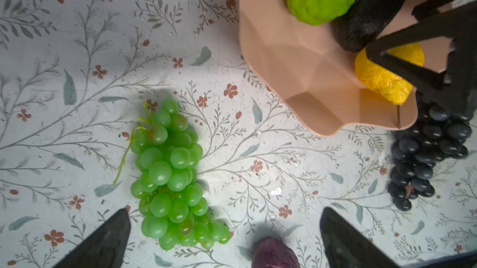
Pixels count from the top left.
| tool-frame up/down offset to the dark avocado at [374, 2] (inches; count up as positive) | +3.5 |
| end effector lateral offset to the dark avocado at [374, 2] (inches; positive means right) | +5.7 |
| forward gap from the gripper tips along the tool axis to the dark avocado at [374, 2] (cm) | 14.5 |
